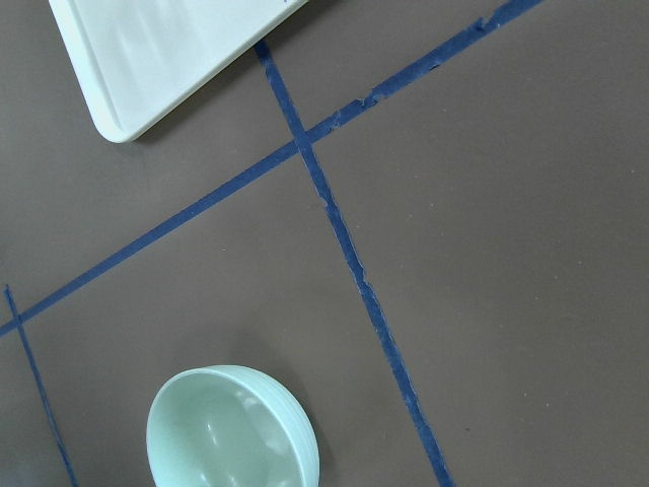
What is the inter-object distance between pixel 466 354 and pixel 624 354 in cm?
8.2

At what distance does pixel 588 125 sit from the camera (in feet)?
0.802

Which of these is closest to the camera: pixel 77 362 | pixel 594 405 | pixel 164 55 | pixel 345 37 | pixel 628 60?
pixel 628 60

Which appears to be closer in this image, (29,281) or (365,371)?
(365,371)

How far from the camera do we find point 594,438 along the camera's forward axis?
258 mm

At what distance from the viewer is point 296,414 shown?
0.309 meters

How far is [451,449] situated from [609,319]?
125mm

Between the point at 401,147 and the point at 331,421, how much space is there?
19.7cm

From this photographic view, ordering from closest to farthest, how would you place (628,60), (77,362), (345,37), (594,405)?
(628,60)
(594,405)
(345,37)
(77,362)

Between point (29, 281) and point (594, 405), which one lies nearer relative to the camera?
point (594, 405)

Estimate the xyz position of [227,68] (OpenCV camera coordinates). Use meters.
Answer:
(-0.072, -0.128, 0.346)

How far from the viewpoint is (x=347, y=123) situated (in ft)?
1.006

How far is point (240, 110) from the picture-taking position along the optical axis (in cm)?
34.4

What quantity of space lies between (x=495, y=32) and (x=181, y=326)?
31.7 centimetres

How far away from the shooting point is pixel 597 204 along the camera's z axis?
246 millimetres

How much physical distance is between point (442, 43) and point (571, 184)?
0.109 metres

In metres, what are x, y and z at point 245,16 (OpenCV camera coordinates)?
(-0.056, -0.159, 0.331)

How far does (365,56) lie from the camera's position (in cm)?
29.6

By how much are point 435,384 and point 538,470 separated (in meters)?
0.074

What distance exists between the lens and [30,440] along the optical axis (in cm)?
52.1

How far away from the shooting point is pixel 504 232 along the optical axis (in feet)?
0.883

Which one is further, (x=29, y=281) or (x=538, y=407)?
(x=29, y=281)

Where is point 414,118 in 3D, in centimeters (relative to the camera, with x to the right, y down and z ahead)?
(5.4, -7.6, 28.6)
